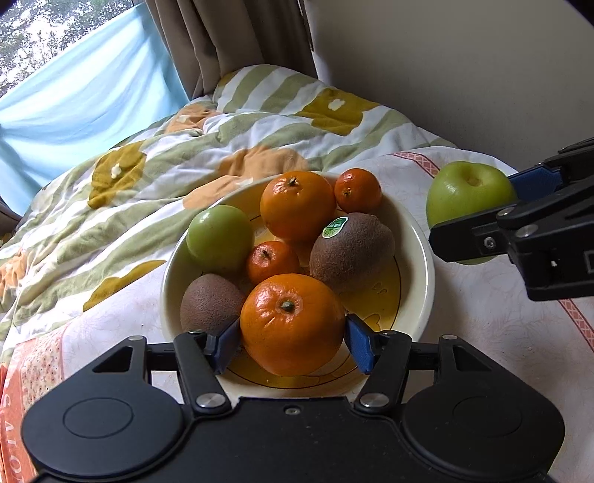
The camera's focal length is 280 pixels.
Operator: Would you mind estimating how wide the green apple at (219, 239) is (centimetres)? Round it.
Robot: 5 cm.
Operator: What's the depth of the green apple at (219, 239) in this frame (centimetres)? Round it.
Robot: 20 cm.
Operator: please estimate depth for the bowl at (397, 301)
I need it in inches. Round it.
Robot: 7 in.
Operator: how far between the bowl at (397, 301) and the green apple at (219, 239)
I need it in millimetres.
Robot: 136 mm.
